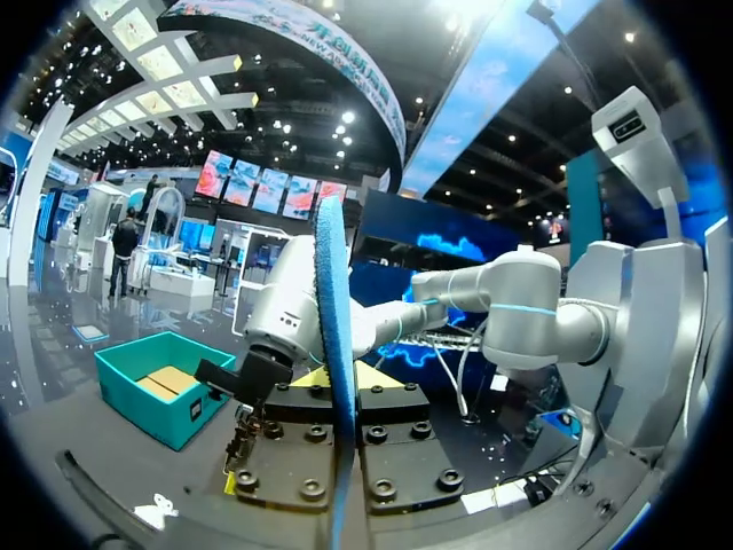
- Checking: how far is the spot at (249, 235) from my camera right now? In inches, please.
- 243.3 inches
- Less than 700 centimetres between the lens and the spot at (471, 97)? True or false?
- True
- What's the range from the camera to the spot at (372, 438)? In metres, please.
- 0.067 metres
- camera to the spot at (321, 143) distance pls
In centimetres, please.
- 549.5 centimetres
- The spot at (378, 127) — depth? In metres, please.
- 4.174 metres
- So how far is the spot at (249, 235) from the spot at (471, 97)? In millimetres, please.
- 6159 millimetres
